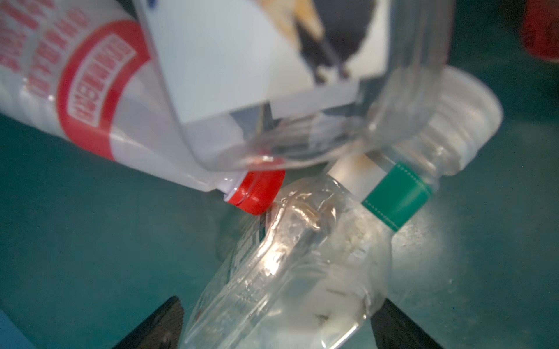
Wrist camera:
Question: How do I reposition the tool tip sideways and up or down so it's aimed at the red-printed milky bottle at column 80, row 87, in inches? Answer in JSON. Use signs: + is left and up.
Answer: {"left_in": 2.4, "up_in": 3.4}

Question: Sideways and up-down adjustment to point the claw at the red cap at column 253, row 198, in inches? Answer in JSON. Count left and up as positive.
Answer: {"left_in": 0.4, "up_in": 1.7}

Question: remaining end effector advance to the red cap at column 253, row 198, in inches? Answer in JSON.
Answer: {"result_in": 0.7}

